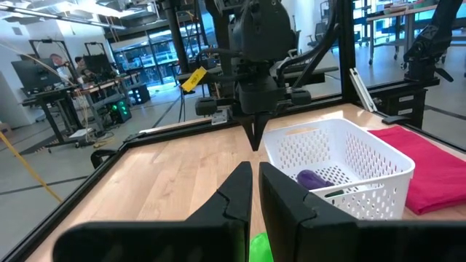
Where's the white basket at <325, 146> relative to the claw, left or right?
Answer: right
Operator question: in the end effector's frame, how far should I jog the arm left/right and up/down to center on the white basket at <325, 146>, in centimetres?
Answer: right by 15.4 cm / down by 11.3 cm
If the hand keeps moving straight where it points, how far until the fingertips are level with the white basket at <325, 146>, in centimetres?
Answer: 29.7 cm
